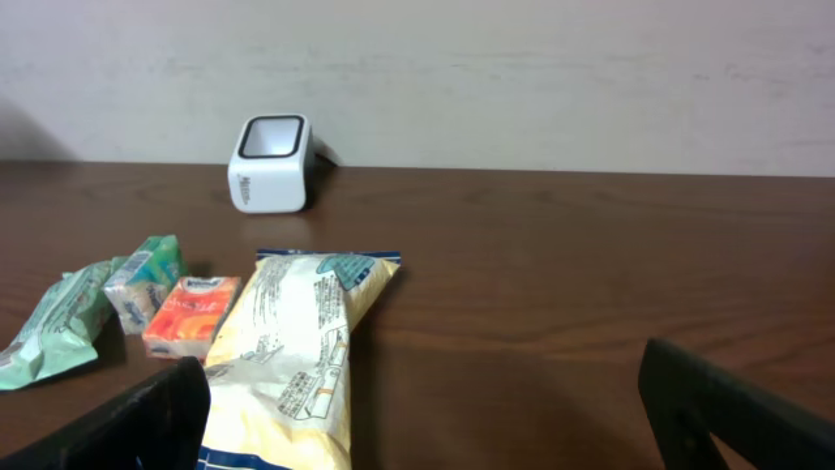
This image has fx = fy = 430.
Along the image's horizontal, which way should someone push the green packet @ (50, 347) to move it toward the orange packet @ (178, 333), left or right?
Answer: right
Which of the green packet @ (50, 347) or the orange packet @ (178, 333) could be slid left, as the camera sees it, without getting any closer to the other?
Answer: the green packet
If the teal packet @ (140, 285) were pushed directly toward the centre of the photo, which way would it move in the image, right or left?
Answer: right
